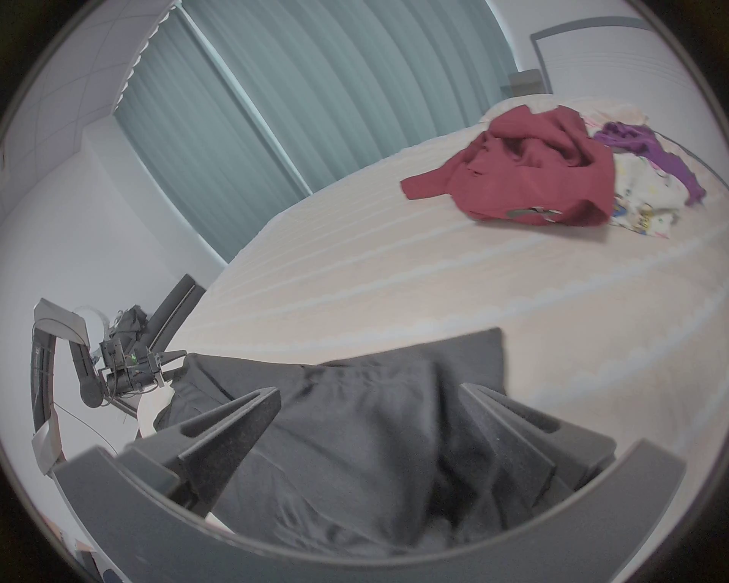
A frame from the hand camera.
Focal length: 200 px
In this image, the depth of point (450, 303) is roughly 182 mm.
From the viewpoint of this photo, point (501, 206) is 180 mm away.
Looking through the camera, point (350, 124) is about 1101 mm away.
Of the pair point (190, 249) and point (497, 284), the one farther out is point (190, 249).
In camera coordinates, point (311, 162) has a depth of 1330 mm.
